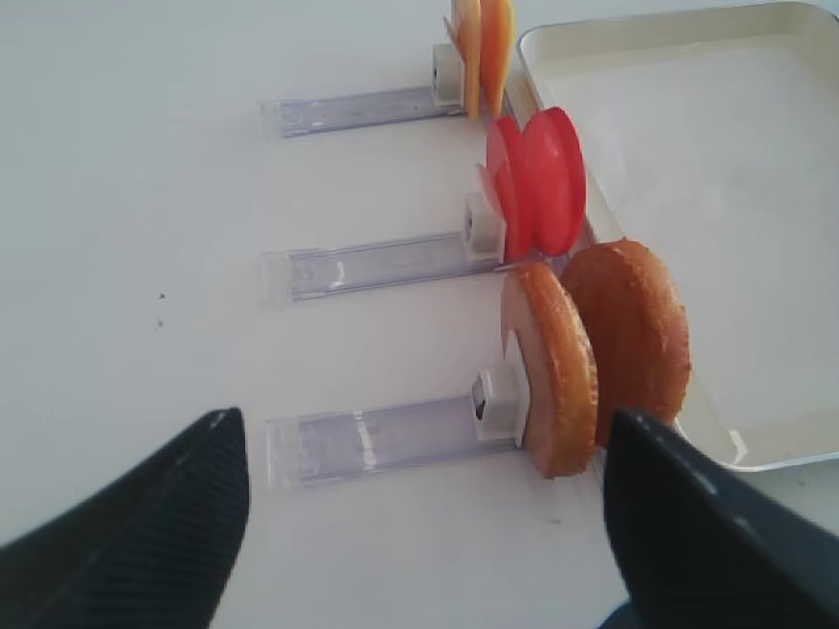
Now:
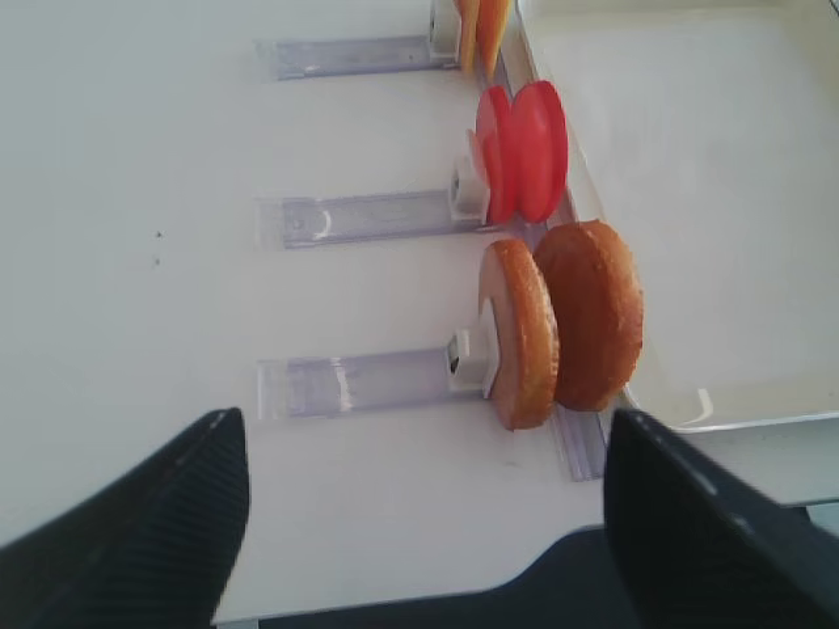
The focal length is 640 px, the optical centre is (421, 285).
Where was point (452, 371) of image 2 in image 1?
[479, 417]
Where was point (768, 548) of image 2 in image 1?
on the gripper
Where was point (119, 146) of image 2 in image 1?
[123, 211]
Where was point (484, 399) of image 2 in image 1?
[517, 448]
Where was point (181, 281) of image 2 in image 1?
[185, 341]
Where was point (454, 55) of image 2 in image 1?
[459, 101]
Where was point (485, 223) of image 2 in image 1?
[503, 261]
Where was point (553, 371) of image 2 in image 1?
[593, 401]
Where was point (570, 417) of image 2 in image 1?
hidden
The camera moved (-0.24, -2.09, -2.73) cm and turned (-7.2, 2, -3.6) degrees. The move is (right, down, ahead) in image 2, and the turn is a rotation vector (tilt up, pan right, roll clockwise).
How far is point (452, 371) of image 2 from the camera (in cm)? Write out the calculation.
Match in image 1: (479, 417)
Lens distortion: small
With the camera's turn undone = (479, 417) rotated by (7.2, -2, 3.6) degrees = (450, 337)
Parallax in y = 337 − 371 = -34 px
Pixels from centre = 337 − 285 = 52 px
Depth = (focal length × move down − pixels from centre × move ahead) / parallax = (640 × (-2.09) − 52 × (-2.73)) / (-34) = (-1337.6 − (-141.96)) / (-34) = -1195.64 / (-34) = 35.2 cm
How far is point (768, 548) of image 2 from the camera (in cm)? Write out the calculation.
Match in image 1: it moves with the camera, so can't triangulate
Depth ≈ 7.3 cm
